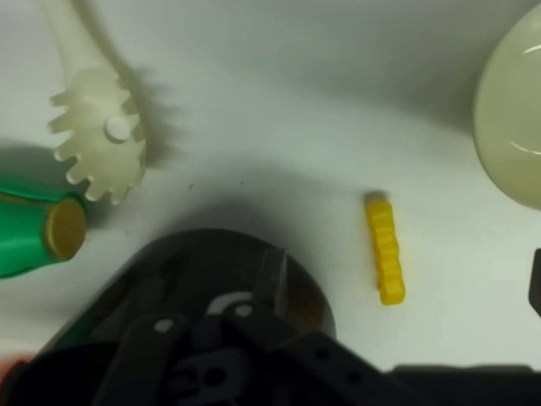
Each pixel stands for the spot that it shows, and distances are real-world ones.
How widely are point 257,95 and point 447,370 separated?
0.460ft

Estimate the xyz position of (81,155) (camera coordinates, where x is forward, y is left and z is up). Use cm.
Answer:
(19.9, 7.8, 2.0)

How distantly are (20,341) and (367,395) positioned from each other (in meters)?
0.24

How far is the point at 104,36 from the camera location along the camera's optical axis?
196 millimetres

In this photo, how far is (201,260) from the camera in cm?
19.6

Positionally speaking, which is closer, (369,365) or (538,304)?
(369,365)

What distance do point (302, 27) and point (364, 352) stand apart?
171mm

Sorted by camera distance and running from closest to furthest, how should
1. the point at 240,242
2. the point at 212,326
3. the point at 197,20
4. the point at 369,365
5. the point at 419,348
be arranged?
the point at 369,365 → the point at 212,326 → the point at 197,20 → the point at 240,242 → the point at 419,348

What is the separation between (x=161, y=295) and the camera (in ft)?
0.57

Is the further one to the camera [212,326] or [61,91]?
[61,91]

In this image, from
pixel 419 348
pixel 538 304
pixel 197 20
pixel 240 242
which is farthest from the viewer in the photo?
pixel 419 348

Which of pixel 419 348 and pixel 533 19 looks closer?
pixel 533 19

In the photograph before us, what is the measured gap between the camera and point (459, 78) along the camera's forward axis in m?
0.19

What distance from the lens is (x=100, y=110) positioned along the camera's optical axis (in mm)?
198

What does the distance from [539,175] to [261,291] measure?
0.13 m

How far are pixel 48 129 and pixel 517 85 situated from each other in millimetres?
190

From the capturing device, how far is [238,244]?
0.692 ft

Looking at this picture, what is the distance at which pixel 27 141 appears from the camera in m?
0.22

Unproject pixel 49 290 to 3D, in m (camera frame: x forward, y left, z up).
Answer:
(0.250, 0.114, -0.045)

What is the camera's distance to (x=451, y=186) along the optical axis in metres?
0.20

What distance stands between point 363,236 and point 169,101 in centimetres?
10.9

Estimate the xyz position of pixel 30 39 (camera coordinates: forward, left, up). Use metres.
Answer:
(0.199, 0.098, 0.067)

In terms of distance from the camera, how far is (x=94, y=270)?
243 mm
